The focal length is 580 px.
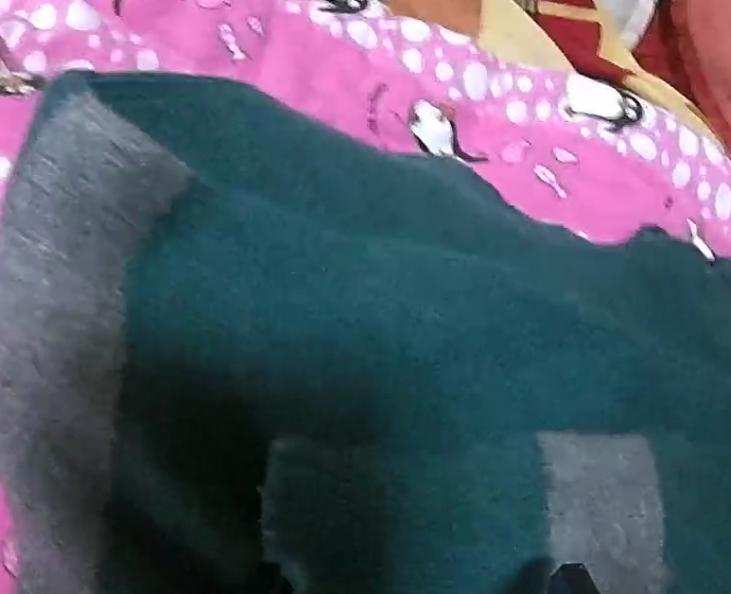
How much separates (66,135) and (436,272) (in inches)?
3.65

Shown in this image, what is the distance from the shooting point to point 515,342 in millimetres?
139

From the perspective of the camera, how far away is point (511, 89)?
32.1 centimetres

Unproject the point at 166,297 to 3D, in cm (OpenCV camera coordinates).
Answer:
(-4.2, -0.1, 11.8)

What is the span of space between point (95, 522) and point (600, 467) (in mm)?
115

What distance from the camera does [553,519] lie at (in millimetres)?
117

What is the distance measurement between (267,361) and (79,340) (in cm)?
4.0

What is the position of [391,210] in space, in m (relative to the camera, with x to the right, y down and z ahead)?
(0.007, -0.024, 0.156)

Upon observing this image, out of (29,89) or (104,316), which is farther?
(29,89)

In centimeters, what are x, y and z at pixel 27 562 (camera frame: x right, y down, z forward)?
(-7.5, 5.2, 10.0)

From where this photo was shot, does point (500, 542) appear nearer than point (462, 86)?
Yes

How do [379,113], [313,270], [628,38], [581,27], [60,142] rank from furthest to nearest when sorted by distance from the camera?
[628,38] → [581,27] → [379,113] → [313,270] → [60,142]

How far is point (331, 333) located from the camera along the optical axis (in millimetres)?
128

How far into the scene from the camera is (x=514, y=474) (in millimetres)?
122

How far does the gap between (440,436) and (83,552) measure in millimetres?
81

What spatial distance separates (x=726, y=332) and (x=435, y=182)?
0.135 m

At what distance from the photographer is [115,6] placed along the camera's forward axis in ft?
0.745

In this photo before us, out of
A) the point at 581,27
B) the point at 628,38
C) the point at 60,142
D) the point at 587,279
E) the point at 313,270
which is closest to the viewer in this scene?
the point at 60,142

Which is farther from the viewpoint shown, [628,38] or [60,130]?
[628,38]

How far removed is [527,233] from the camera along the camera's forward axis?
7.27 inches

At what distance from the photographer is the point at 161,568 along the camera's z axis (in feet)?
0.333

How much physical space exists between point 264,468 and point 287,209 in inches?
2.45

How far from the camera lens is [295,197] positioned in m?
0.143
